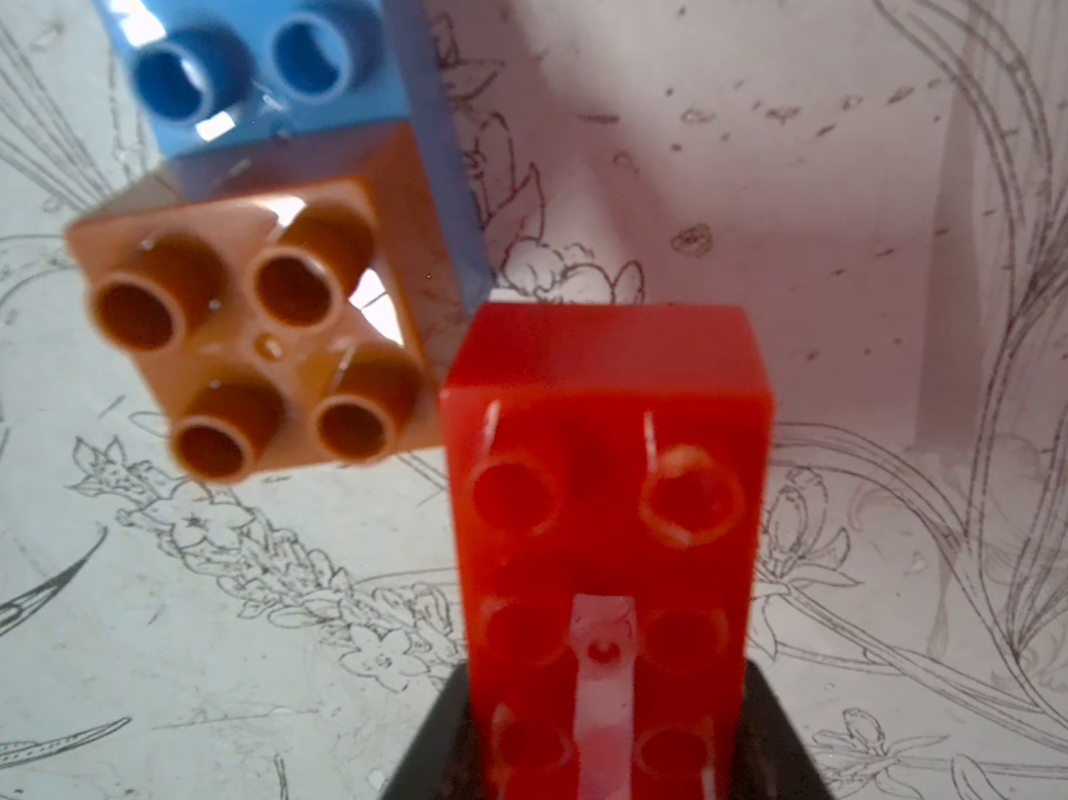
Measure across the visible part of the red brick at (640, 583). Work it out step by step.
Physical size: about 3.0 cm
Opposite edges: (459, 582), (752, 585)
Apparent size = sqrt((752 - 459)^2 + (585 - 582)^2) = 293 px
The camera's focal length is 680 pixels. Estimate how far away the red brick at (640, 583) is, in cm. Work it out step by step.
Depth = focal length * physical size / apparent size = 680 * 3.0 / 293 = 7.0 cm
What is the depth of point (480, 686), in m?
0.075
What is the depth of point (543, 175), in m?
0.104
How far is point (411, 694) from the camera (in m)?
0.164
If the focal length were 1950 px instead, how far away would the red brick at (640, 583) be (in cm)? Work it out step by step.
Depth = focal length * physical size / apparent size = 1950 * 3.0 / 293 = 20.0 cm
